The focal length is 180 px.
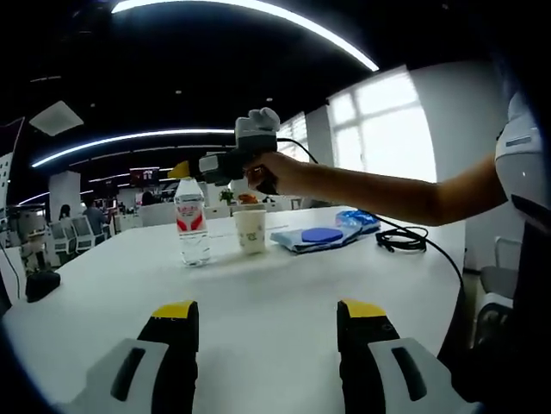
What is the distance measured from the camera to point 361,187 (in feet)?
0.75

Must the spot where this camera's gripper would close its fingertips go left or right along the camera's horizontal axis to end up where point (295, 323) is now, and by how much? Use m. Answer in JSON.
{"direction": "right", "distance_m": 0.024}

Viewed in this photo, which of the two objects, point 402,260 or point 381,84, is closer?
point 402,260

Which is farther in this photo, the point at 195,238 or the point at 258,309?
the point at 195,238

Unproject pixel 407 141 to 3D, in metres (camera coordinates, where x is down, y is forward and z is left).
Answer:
(-1.035, 1.799, -1.817)

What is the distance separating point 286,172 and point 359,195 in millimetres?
110

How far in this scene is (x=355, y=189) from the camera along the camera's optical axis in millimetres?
232

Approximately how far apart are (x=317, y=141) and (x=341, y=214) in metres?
3.34

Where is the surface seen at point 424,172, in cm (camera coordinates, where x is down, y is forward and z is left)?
(-58.1, 165.8, -192.6)

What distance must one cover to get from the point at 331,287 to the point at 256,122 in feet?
0.88

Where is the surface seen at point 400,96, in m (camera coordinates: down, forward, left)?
(-1.735, 1.674, -1.827)

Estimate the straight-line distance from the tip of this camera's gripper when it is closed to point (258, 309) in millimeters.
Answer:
70

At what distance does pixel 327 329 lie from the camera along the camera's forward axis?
135mm

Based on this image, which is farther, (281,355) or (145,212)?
(145,212)

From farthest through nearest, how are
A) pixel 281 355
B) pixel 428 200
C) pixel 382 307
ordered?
pixel 428 200 > pixel 382 307 > pixel 281 355

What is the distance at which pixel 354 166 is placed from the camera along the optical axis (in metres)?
2.74

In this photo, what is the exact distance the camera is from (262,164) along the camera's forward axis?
27.5 cm

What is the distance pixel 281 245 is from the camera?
0.43 metres

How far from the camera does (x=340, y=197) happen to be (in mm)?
243

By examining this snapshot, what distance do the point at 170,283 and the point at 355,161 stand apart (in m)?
3.09

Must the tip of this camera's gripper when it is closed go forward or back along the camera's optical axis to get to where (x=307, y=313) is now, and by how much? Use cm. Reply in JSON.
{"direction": "forward", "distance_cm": 3.8}

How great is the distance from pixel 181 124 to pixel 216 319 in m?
4.78

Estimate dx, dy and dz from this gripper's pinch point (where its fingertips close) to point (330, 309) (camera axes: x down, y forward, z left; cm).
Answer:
(4.3, 4.0, -6.1)

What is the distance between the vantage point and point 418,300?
13.7cm

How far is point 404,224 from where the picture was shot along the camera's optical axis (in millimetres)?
533

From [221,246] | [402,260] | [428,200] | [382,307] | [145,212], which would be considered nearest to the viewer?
[382,307]

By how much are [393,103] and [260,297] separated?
9.776ft
